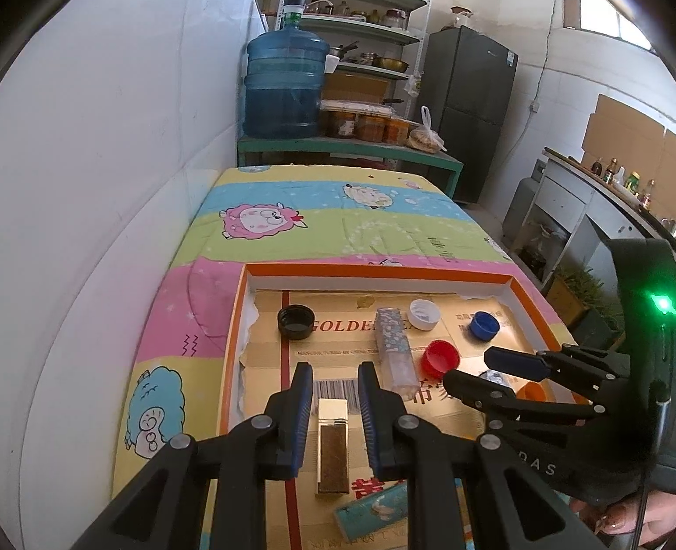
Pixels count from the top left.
Input: does the surface at x=214, y=94 exceed 20 cm in distance from the camera
Output: yes
Input: Which is farther from the spot the photo was taken from, the surface at x=394, y=165 or the surface at x=206, y=251? Reply in plain English.
Output: The surface at x=394, y=165 is farther.
Input: Next, the distance between the surface at x=384, y=491 and the surface at x=259, y=186. Reply in plain English.
Output: My estimate is 48.1 cm.
Input: Give an estimate of the distance between the surface at x=206, y=251 and the surface at x=416, y=330. Reply in plain English.
Output: Roughly 24.5 cm in a straight line.
